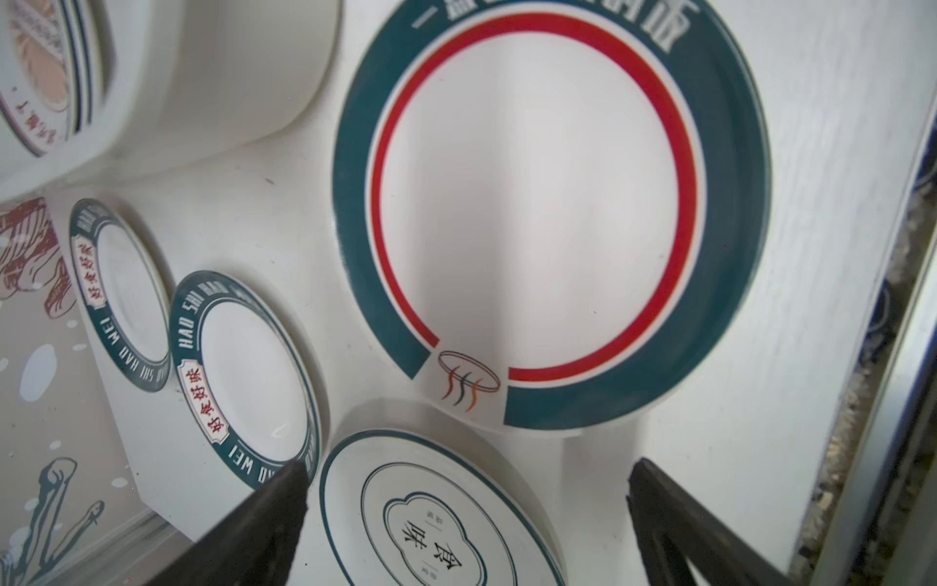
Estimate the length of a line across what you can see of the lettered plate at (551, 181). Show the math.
Physical size ≈ 17.5 cm
Opposite edges: (336, 216), (766, 216)
Apparent size = 766 − 336 = 430 px
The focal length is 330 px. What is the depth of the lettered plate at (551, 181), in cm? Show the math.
Distance = focal length × physical size ÷ apparent size = 330 × 17.5 ÷ 430 = 13.4 cm
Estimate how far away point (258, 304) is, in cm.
22.2
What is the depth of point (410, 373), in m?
0.175
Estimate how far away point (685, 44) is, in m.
0.099
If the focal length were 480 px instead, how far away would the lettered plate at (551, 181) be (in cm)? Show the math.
Distance = focal length × physical size ÷ apparent size = 480 × 17.5 ÷ 430 = 19.5 cm
